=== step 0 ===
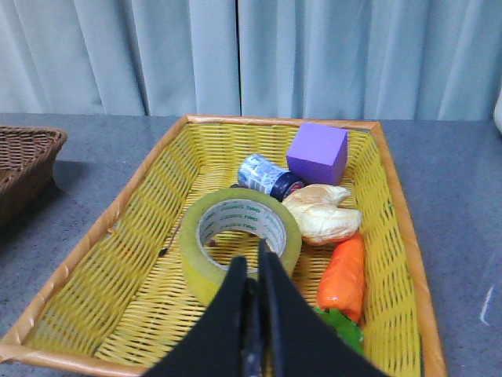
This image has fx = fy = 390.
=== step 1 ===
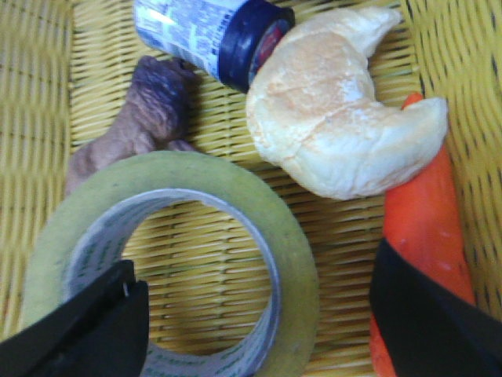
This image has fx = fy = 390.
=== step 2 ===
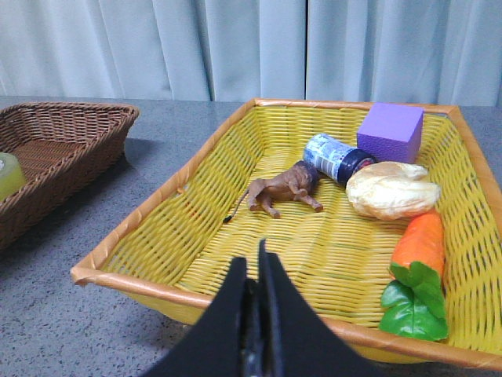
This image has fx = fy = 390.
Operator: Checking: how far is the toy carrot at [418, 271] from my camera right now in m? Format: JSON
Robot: {"result_m": 0.257}
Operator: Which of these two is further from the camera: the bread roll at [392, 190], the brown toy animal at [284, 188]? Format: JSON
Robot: {"result": "brown toy animal"}
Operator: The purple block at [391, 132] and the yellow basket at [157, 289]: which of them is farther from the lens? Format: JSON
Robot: {"result": "purple block"}
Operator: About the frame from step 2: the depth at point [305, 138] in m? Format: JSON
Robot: {"result_m": 0.555}
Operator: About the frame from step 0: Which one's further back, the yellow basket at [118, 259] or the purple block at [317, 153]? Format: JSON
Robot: {"result": "purple block"}
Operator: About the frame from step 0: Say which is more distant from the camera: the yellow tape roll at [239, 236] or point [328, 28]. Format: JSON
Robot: {"result": "point [328, 28]"}
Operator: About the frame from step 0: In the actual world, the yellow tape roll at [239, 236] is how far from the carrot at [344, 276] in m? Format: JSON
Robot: {"result_m": 0.151}
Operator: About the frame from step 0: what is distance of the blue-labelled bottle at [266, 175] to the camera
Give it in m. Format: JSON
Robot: {"result_m": 0.473}
